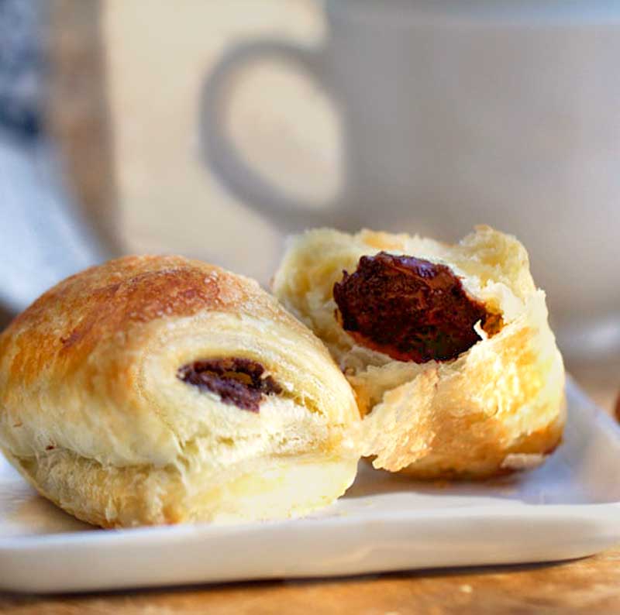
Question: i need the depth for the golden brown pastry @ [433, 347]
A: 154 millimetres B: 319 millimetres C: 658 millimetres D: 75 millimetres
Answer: B

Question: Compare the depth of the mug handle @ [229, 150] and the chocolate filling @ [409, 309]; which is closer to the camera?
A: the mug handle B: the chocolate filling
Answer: B

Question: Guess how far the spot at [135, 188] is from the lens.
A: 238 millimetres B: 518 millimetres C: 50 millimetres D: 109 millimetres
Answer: B

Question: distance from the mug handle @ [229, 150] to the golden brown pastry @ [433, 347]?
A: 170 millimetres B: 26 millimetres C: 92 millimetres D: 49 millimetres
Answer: A

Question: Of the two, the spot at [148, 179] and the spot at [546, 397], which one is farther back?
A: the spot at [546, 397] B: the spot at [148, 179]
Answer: B

